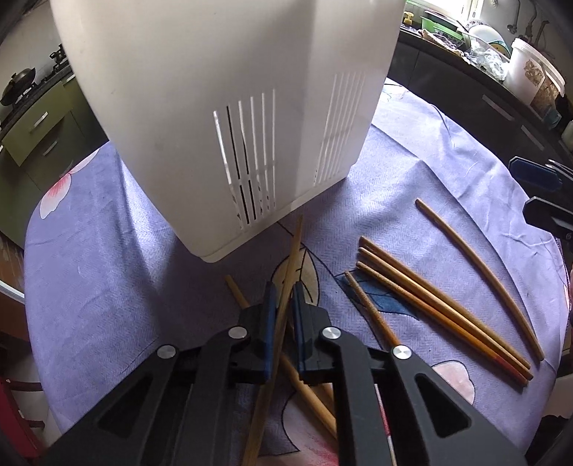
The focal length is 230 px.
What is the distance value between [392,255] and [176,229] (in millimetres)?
132

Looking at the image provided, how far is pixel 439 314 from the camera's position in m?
0.119

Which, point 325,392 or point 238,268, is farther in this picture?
point 238,268

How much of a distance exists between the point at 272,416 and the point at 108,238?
0.173m

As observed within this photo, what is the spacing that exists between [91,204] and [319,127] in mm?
211

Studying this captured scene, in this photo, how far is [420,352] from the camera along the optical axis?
11.1cm

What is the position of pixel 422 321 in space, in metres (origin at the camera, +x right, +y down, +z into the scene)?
(0.088, 0.057, 0.120)

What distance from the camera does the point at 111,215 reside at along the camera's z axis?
152 mm

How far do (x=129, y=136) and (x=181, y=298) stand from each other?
104 mm

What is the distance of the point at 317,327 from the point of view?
8.7cm

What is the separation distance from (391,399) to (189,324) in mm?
111

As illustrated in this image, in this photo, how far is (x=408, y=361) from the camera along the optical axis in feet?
0.200

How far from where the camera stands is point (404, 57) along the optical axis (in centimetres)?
45.2

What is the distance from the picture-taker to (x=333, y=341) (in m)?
0.075

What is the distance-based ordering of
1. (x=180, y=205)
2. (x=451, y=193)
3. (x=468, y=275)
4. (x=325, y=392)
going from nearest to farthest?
(x=180, y=205), (x=325, y=392), (x=468, y=275), (x=451, y=193)

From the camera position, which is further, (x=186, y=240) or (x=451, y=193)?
(x=451, y=193)

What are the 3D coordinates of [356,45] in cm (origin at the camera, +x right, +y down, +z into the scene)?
(2.8, -7.6, 6.5)

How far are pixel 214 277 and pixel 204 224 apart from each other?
4.5cm

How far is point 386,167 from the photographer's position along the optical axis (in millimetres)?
184

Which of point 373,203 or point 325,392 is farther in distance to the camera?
point 373,203

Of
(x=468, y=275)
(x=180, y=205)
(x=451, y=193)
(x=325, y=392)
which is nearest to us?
(x=180, y=205)

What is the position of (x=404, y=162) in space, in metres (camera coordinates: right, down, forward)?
(0.112, -0.067, 0.188)

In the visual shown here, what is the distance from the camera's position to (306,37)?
0.053m
